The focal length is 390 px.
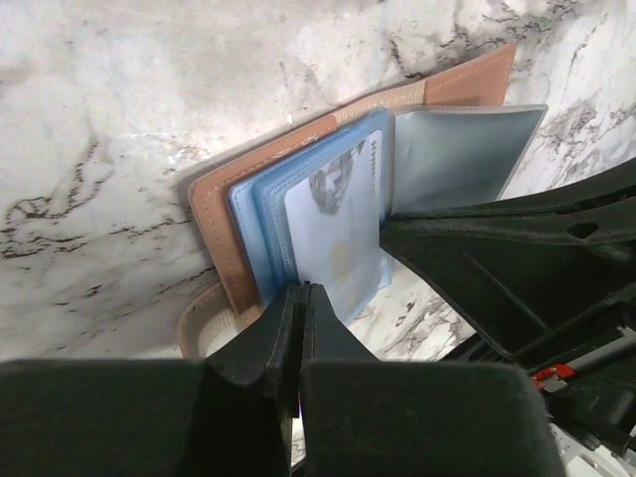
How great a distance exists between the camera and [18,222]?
92 millimetres

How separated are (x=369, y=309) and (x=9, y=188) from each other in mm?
175

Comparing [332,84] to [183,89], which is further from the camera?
[332,84]

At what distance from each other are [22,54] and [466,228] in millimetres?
150

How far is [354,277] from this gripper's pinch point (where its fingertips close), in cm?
3.7

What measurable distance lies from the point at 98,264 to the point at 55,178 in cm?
2.7

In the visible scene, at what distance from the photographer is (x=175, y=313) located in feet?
0.439

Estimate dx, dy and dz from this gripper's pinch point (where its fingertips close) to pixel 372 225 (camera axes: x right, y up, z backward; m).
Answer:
(0.029, 0.027, -0.024)

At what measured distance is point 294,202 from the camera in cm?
13.0

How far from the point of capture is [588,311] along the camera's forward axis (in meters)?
0.144

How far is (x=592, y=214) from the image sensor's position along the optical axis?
0.454ft

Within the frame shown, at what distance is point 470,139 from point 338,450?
0.163 m

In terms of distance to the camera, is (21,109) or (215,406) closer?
(215,406)

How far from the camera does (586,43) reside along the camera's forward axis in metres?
0.257

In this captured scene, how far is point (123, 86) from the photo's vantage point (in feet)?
0.307

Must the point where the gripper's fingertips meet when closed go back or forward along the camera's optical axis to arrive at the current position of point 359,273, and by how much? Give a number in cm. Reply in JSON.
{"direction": "forward", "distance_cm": 3.2}

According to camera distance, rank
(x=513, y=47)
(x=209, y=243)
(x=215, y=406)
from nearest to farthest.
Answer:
(x=215, y=406), (x=209, y=243), (x=513, y=47)

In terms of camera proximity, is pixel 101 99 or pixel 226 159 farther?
pixel 226 159

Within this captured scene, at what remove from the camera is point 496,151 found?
0.564 ft

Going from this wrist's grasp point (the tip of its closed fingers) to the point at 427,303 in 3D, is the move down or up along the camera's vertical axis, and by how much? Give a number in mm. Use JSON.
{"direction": "down", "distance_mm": 24}

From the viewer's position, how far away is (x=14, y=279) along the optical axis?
97 millimetres

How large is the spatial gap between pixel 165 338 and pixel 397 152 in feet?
0.383

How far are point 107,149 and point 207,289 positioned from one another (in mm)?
59

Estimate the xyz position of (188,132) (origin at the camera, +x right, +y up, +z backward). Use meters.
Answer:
(-0.037, 0.031, -0.109)

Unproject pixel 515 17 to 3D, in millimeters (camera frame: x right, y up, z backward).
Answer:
(95, 111, -189)

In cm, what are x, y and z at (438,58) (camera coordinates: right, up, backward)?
(5.0, 7.9, -16.5)

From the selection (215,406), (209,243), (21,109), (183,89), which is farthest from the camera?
(209,243)
